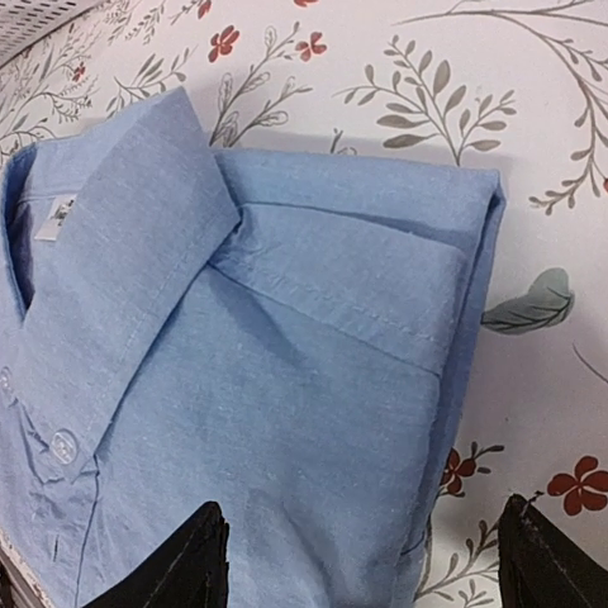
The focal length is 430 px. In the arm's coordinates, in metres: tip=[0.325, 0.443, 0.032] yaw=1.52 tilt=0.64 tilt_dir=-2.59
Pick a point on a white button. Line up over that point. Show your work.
White button: pixel (63, 443)
Spot straight below the gripper: (362, 522)
Offset right in the picture ≈ -0.111 m
Offset up in the picture ≈ 0.005 m
Picture right, in the arm's axes = (cos(yaw), sin(yaw)) = (cos(1.52), sin(1.52)) = (0.051, 0.999)
Picture up, in the arm's axes = (-sin(yaw), cos(yaw)) = (-0.999, 0.051)
Move = offset right × picture right + offset up × picture up = -0.111 × (0.051, 0.999) + 0.005 × (-0.999, 0.051) = (-0.011, -0.111) m
Goal = tip + move = (0.325, 0.443) + (-0.011, -0.111) = (0.314, 0.332) m
Distance to move = √((-0.011)² + (-0.111)²) = 0.112 m
Lined up before moving (within 0.02 m)? 0.112 ≥ 0.02, so no
